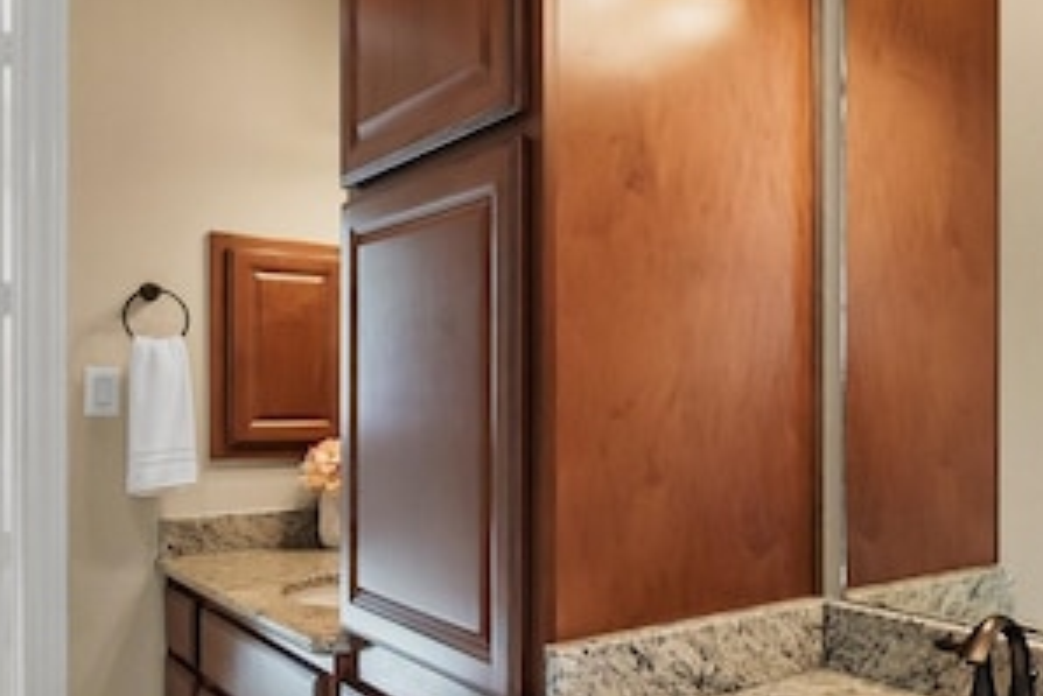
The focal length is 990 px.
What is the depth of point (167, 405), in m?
2.311
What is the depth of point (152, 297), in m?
2.383
